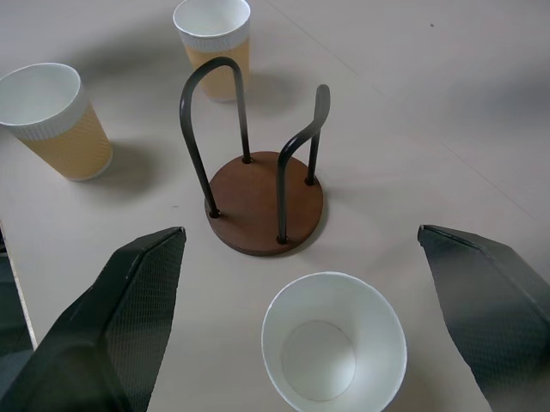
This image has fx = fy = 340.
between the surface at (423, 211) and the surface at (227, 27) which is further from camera The surface at (227, 27)
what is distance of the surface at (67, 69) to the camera Roughly 28.5 cm
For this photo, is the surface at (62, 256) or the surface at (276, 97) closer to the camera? The surface at (62, 256)
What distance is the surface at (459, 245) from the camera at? Roughly 8.2 cm
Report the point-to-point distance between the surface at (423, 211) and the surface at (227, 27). Roughly 26.8 cm
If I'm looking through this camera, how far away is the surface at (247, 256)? Roughly 28.1 cm
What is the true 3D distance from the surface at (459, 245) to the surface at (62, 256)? Roughly 30.6 cm
